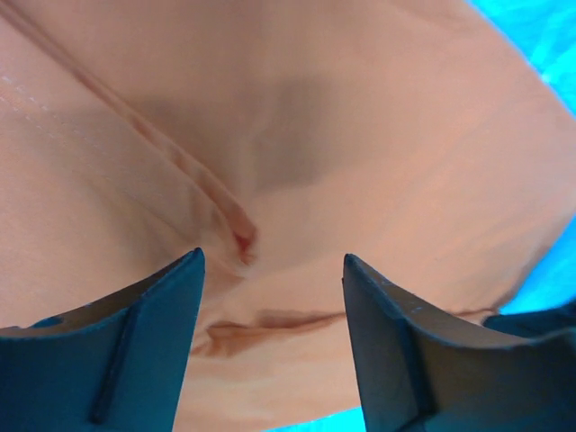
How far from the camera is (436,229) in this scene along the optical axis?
0.264m

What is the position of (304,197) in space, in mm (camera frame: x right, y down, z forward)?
(9, -11, 186)

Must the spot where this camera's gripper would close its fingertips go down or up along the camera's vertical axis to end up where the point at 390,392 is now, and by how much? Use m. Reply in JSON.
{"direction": "down", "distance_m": 0.024}

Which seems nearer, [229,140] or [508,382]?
[508,382]

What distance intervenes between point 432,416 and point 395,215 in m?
0.177

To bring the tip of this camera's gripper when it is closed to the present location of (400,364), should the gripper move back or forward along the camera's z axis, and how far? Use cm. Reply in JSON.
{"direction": "back", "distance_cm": 7.4}

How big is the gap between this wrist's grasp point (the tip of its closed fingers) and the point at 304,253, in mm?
61

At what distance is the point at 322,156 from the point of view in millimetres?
178

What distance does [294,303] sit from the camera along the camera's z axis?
228 mm

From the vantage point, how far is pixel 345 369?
31.1 cm

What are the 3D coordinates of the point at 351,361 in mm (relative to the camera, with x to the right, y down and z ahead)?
(57, 125, 308)

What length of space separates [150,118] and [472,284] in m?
0.337

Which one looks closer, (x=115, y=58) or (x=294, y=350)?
(x=115, y=58)

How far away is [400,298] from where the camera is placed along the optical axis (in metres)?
0.095

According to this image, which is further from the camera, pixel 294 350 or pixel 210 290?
pixel 294 350

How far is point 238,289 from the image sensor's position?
0.648 feet

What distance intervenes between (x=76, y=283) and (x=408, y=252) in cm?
21.1

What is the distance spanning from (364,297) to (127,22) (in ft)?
0.380

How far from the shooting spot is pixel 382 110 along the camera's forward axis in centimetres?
18.1

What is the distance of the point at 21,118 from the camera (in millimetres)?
112

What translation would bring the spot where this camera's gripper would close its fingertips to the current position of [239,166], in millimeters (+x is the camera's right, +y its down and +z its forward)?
(-15, -41, 10)

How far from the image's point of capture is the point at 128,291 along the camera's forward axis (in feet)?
0.324

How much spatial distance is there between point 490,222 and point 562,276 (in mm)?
283

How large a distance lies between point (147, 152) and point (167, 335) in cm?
7.0

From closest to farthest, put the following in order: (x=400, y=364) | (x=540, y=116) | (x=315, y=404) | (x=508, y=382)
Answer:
(x=508, y=382) → (x=400, y=364) → (x=540, y=116) → (x=315, y=404)

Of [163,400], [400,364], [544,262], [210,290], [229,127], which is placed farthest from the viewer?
[544,262]

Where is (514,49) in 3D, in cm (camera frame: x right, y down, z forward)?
(13.3, -9.9, 20.4)
